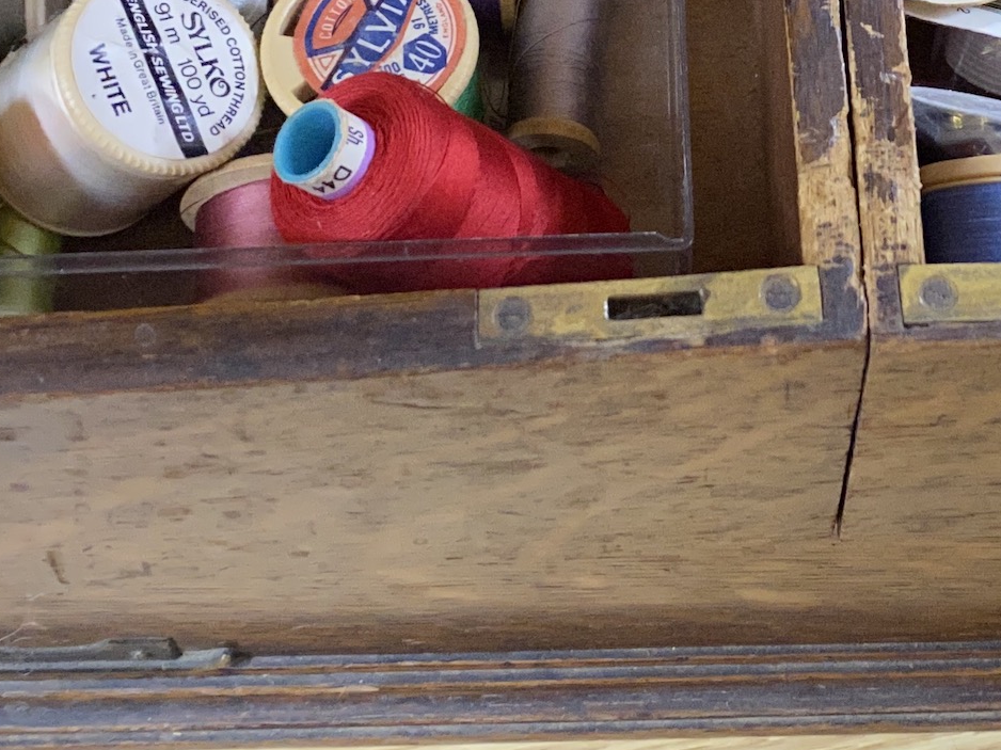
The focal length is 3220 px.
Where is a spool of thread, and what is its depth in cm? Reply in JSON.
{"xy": [426, 191], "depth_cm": 36.0}
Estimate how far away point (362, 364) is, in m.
0.334
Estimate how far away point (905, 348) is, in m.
0.340
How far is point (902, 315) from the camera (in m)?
0.340
